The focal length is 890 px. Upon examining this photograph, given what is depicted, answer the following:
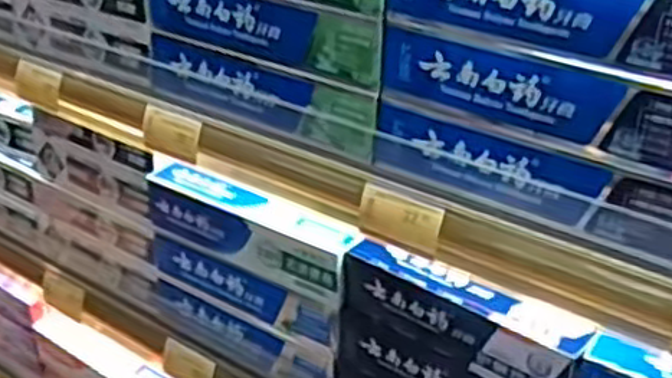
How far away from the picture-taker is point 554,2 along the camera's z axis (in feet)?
1.748

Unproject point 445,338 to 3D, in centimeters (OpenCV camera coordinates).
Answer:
(8.3, 11.4, 68.5)

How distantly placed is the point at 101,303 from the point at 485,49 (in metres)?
0.588

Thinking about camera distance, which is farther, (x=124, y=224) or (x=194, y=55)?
(x=124, y=224)

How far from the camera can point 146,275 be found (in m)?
0.914

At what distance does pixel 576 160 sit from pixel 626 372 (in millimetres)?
152

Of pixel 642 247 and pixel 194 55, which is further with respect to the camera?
pixel 194 55

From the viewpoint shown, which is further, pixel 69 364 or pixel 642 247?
pixel 69 364

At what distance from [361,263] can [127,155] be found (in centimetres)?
28.7

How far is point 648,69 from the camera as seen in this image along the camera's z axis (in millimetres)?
511

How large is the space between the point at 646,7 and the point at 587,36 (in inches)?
1.51

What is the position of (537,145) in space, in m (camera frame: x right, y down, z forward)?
(0.130, -0.028, 0.576)

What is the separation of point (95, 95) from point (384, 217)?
13.54 inches

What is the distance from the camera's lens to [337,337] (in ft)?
2.510

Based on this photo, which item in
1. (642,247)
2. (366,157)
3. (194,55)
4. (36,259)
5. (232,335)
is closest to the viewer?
(642,247)

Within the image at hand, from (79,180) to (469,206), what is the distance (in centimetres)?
48.7

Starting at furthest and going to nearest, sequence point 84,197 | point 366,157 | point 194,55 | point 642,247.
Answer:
point 84,197
point 194,55
point 366,157
point 642,247

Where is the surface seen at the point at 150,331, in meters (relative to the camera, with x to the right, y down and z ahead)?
(-0.198, 0.152, 0.944)

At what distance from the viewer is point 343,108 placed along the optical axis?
66.3cm

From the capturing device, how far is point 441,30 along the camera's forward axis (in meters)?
0.591

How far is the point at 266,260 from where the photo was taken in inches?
30.32

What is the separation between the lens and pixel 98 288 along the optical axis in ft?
3.215

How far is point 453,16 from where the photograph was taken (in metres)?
0.578
